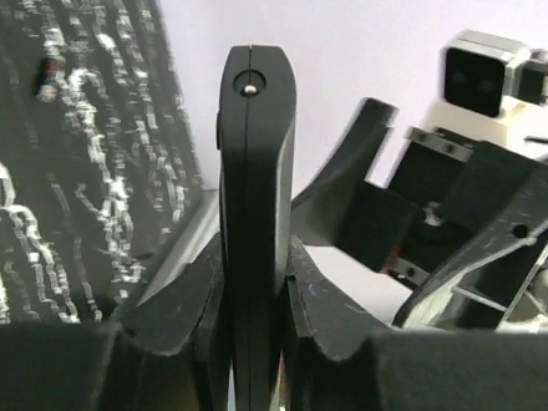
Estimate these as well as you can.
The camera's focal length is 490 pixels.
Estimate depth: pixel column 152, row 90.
58.7 cm.
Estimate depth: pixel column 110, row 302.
44.6 cm.
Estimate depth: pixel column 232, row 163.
8.4 cm.
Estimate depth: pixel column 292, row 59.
70.9 cm.
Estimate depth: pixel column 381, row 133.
30.5 cm.
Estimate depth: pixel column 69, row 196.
39.6 cm.
